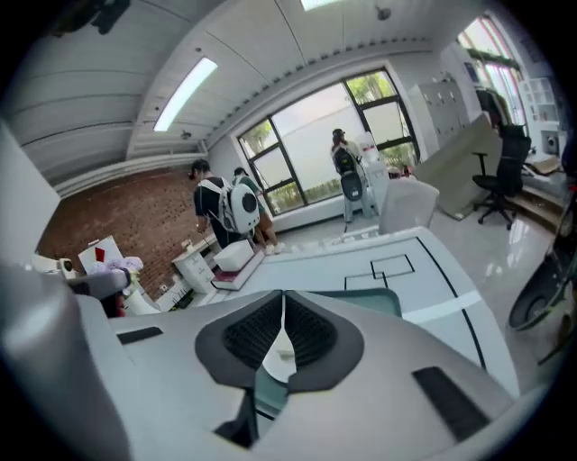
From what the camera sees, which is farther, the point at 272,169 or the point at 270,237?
the point at 272,169

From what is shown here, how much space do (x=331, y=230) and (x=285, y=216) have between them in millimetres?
1136

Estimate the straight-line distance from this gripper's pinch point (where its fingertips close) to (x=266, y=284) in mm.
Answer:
378

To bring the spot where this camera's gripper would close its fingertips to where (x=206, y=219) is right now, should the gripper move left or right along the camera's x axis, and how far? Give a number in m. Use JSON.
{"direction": "left", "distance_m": 0.773}

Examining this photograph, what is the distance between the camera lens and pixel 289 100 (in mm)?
2196

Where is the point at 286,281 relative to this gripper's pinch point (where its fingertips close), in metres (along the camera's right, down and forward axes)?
(0.006, 0.122, 0.320)

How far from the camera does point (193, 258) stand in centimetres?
212.9

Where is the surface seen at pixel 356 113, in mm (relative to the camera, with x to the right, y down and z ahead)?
(1357, -2205, 2015)

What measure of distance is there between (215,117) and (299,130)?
1792mm

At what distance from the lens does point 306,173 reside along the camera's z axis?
9.395 feet

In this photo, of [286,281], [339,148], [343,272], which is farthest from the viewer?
[339,148]

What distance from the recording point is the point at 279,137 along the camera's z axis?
8.797 ft

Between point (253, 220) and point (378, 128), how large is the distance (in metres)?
2.922

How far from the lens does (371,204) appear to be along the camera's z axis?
2316mm

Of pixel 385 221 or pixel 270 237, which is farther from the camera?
pixel 270 237

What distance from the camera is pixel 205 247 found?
7.860ft

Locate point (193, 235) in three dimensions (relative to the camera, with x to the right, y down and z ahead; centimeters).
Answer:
(-208.9, 17.6, 272.8)

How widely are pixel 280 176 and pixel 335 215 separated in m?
1.545

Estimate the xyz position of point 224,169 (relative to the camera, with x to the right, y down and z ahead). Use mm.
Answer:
(-1546, -1462, 3123)

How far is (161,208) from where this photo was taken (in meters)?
2.228

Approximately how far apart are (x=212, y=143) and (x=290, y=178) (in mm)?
2149

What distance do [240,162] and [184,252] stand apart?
2327 millimetres

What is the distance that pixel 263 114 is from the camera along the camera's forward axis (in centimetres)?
243.3

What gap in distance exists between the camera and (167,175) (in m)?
2.384

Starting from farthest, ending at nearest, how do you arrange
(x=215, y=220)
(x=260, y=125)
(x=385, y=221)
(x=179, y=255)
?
(x=260, y=125), (x=179, y=255), (x=215, y=220), (x=385, y=221)

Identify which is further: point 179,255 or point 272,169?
point 272,169

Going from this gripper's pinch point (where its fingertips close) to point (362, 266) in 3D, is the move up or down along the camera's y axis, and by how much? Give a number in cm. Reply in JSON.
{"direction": "down", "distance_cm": 5.3}
